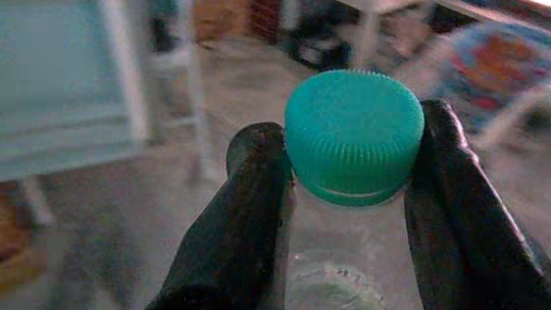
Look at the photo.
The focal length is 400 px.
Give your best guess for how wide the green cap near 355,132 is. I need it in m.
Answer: I'd put it at 0.027 meters.
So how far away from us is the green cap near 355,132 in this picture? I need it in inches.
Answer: Roughly 3.0 inches from the viewpoint.
